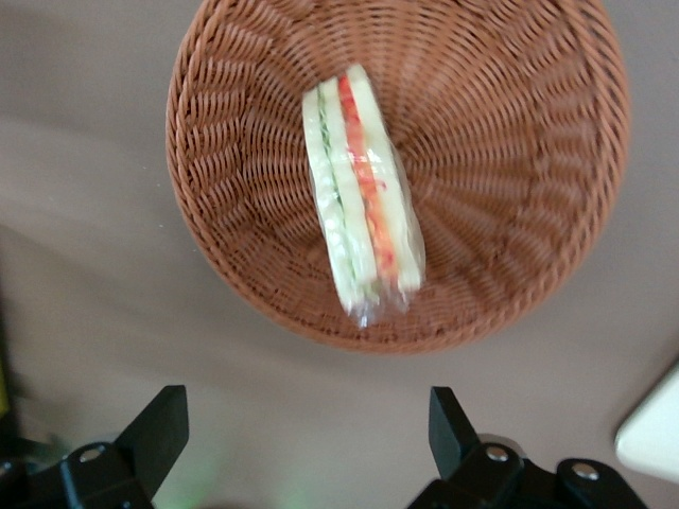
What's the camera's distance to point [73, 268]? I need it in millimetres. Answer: 403
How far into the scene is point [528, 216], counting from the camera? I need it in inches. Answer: 11.9
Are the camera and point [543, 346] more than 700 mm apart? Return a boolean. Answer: False
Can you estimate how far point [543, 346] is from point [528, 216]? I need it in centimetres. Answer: 14.2
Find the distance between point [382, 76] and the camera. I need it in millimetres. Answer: 282
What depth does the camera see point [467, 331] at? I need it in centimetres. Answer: 31.6
